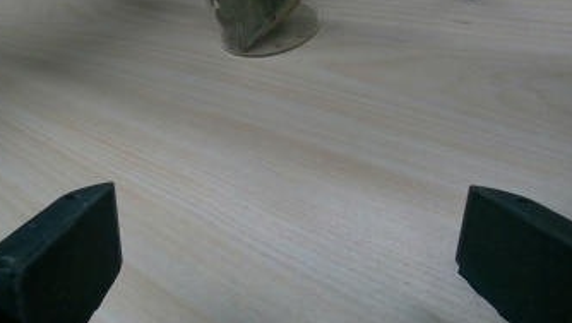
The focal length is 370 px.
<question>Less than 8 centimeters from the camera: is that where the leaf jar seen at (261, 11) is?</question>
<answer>No.</answer>
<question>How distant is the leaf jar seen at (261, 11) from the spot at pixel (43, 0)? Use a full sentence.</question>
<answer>Measured point to point, the spot at pixel (43, 0) and the leaf jar seen at (261, 11) are 261 millimeters apart.</answer>
